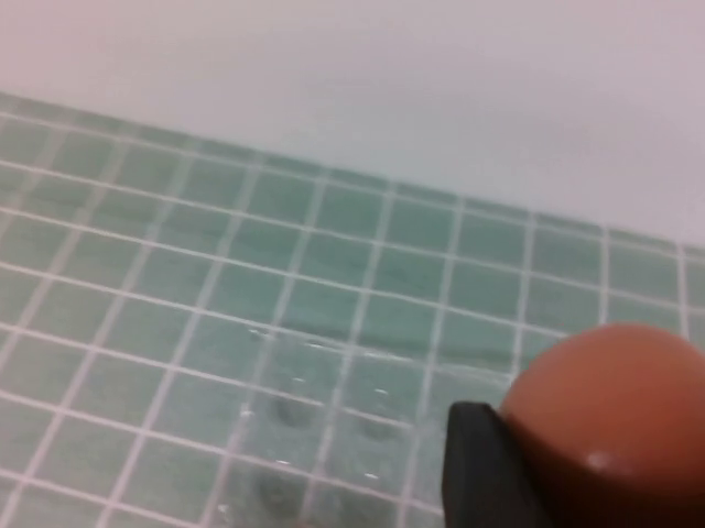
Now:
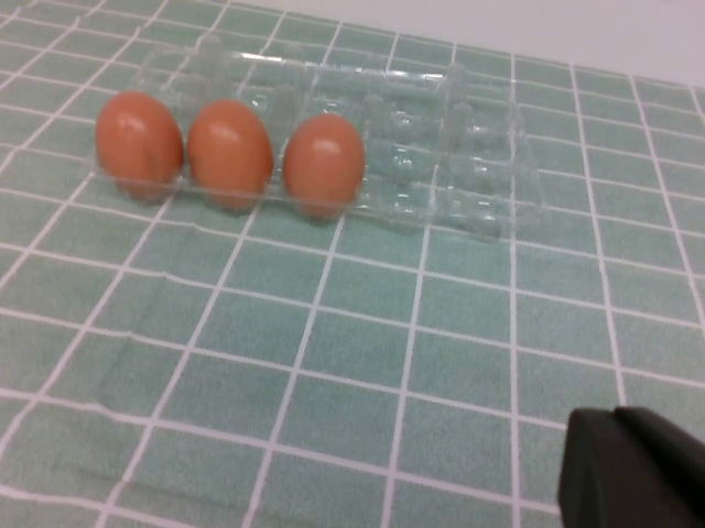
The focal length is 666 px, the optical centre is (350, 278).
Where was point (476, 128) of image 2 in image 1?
hidden
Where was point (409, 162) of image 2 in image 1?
hidden
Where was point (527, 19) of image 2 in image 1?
out of view
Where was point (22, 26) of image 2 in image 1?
[91, 248]
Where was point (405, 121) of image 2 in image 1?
hidden
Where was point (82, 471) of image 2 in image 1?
out of view
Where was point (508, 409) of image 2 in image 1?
out of view
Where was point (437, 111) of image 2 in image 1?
hidden
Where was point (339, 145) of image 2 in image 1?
out of view
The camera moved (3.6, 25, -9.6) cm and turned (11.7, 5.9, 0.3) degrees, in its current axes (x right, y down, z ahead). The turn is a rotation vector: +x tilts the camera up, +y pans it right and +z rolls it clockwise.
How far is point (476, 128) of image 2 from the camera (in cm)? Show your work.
Match in image 1: hidden, so can't triangulate
Depth by eye ≈ 45.3 cm
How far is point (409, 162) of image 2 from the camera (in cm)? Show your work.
Match in image 1: hidden, so can't triangulate
Depth by eye ≈ 41.4 cm
